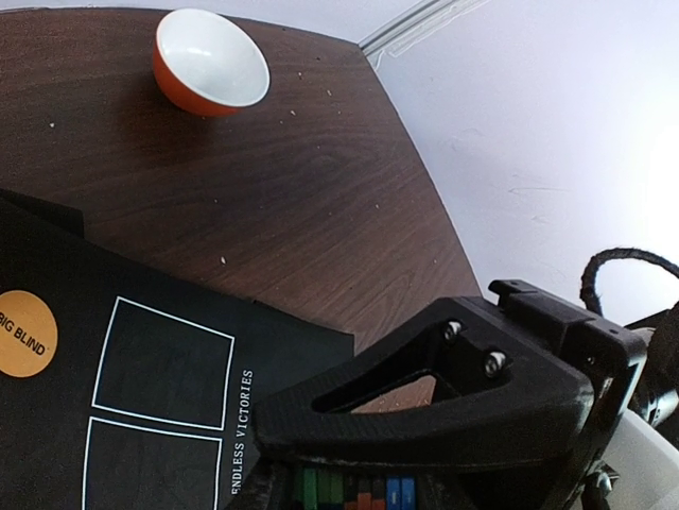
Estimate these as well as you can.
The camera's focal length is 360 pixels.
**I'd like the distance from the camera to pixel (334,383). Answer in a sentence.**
The distance from the camera to pixel (334,383) is 95 mm.

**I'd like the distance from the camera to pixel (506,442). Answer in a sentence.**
The distance from the camera to pixel (506,442) is 69 mm.

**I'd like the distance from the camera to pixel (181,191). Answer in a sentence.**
The distance from the camera to pixel (181,191) is 263 mm.

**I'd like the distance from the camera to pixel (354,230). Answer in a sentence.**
The distance from the camera to pixel (354,230) is 433 mm.

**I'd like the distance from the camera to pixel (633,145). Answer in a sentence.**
The distance from the camera to pixel (633,145) is 496 mm.

